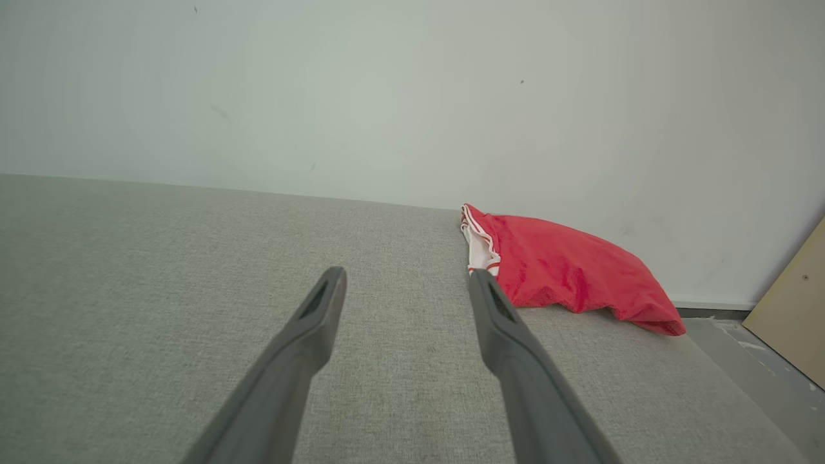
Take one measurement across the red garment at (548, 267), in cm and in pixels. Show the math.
True span ≈ 19.3 cm
Endpoints: (470, 251), (664, 292)
Span in pixels = √((664 − 470)² + (292 − 251)²) = 198 px
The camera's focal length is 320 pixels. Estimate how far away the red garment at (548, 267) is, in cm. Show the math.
Distance = focal length × true span ÷ span in pixels = 320 × 19.3 ÷ 198 = 31.2 cm
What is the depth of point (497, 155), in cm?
63.4
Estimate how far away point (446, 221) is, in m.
0.437
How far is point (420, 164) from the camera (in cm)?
63.4
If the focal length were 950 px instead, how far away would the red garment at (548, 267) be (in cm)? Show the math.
Distance = focal length × true span ÷ span in pixels = 950 × 19.3 ÷ 198 = 92.6 cm
